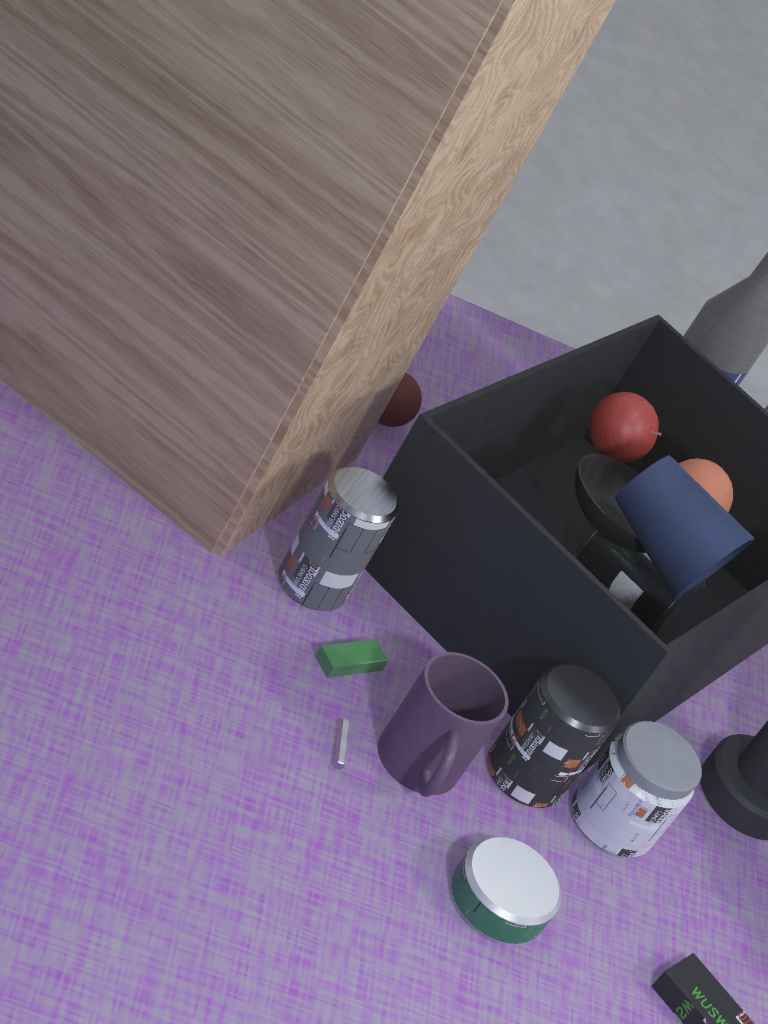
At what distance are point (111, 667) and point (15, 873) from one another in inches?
9.11

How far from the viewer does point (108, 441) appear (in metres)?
1.843

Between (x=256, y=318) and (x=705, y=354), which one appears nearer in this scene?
(x=256, y=318)

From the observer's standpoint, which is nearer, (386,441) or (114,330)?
(114,330)

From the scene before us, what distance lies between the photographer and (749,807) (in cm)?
184.2

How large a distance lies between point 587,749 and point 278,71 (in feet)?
1.976

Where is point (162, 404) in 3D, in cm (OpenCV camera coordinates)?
(-19.0, -9.2, 179.4)

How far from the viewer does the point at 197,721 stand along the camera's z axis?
5.524 feet

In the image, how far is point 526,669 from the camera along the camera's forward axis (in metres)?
1.819

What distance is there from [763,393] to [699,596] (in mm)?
1755

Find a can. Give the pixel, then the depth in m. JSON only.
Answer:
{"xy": [553, 735], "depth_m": 1.717}

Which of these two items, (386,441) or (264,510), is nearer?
(264,510)

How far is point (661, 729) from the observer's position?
1766 millimetres

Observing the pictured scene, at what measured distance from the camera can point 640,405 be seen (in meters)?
1.984

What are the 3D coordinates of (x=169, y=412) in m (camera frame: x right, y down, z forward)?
(-0.184, -0.085, 1.793)

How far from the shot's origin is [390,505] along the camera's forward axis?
1.784 m

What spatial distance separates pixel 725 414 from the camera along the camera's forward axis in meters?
2.082

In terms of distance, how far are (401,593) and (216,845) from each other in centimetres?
36.7
